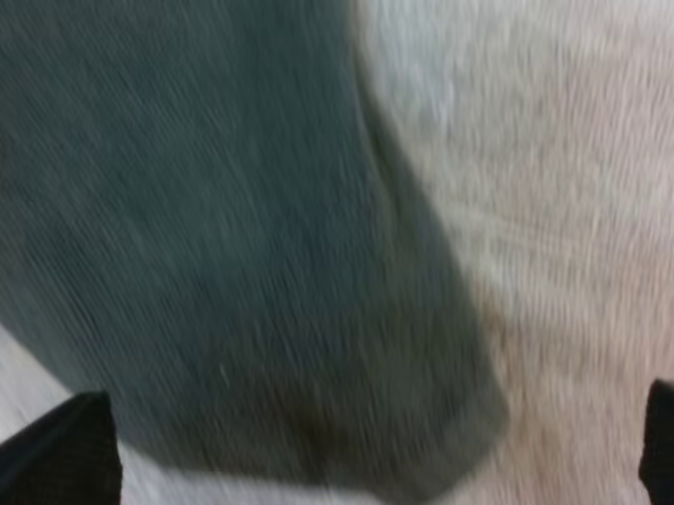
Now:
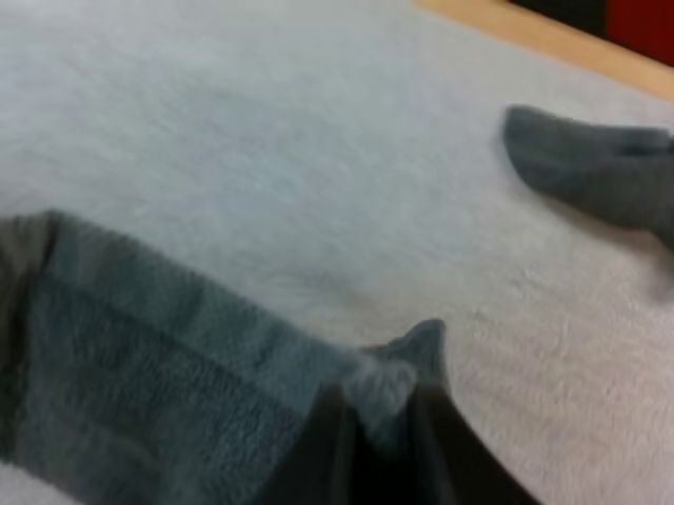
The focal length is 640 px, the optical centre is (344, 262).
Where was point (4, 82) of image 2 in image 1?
out of view
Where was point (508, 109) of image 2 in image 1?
out of view
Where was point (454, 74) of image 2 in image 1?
out of view
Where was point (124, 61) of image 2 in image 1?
out of view
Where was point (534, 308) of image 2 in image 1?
out of view
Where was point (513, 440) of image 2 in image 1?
out of view
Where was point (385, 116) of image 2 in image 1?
out of view
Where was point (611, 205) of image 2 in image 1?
out of view
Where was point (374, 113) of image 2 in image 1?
out of view
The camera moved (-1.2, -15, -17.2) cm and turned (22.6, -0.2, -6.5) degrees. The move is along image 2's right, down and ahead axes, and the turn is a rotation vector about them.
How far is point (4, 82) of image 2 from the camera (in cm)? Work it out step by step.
Match in image 1: out of view, so can't triangulate
Depth by eye ≈ 48.9 cm
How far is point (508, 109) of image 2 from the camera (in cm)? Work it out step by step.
Match in image 1: out of view, so can't triangulate
Depth by eye ≈ 49.1 cm
